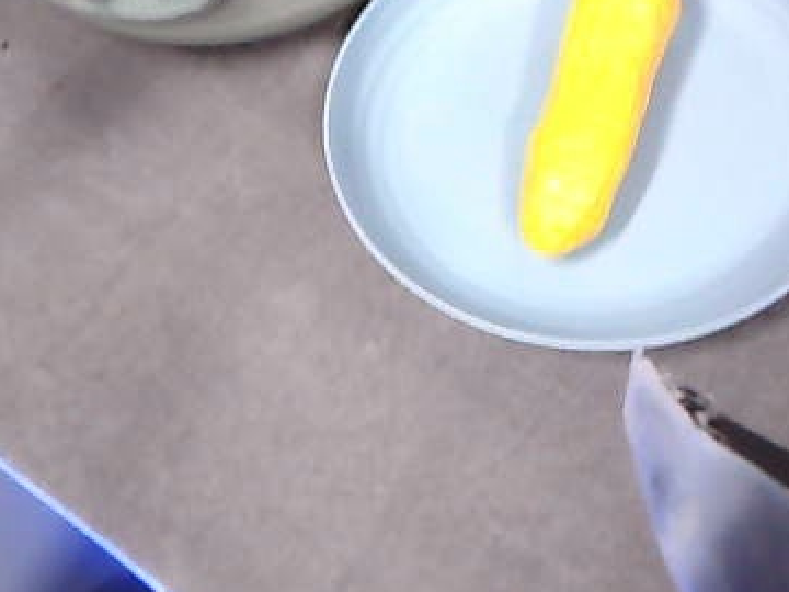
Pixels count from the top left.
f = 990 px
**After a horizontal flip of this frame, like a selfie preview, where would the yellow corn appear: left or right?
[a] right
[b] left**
[b]

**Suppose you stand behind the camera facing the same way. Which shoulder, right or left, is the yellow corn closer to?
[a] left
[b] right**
[b]

